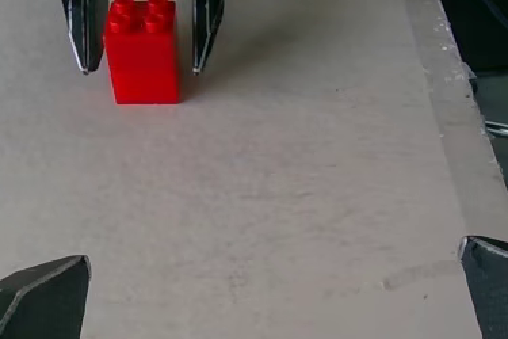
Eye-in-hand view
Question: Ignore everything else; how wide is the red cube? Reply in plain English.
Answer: I'd estimate 1.3 inches.

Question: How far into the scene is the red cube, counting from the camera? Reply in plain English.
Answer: Its depth is about 9.4 inches.

